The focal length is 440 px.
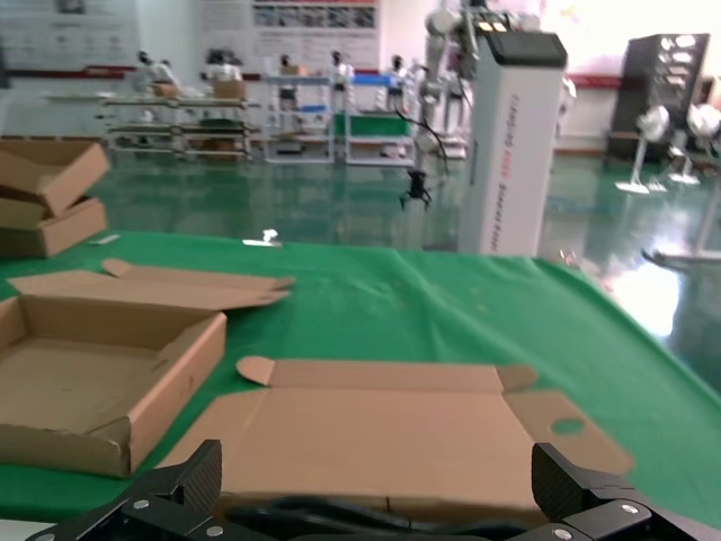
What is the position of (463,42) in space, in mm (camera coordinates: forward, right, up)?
(1725, 398, 904)

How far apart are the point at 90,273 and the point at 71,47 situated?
5.25 m

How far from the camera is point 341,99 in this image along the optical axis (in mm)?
4598

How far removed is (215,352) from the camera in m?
0.47

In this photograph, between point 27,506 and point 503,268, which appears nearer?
point 27,506

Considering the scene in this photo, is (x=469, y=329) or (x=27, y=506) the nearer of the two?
(x=27, y=506)

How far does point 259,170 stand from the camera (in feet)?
14.61

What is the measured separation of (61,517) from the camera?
312 millimetres

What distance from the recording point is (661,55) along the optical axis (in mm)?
4313

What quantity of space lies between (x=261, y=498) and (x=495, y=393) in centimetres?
26.0

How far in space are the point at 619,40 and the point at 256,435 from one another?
18.990ft

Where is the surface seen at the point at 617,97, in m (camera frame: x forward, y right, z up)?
(4.917, 2.876, 1.964)

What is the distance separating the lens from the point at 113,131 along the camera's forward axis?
478.9 cm

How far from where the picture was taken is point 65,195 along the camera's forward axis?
0.77 metres

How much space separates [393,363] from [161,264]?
0.47 meters

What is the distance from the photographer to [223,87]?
4.46 metres

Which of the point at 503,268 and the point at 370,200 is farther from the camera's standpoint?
the point at 370,200

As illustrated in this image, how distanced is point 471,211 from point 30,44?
522.3 centimetres

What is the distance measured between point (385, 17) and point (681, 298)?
13.085 feet

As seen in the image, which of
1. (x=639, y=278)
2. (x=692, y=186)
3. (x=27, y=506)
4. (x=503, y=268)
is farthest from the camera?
(x=692, y=186)

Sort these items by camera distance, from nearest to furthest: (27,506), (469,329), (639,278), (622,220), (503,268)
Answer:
(27,506), (469,329), (503,268), (639,278), (622,220)

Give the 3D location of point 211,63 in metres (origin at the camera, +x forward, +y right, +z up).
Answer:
(4.770, -1.645, 2.267)

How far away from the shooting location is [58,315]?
0.52 m
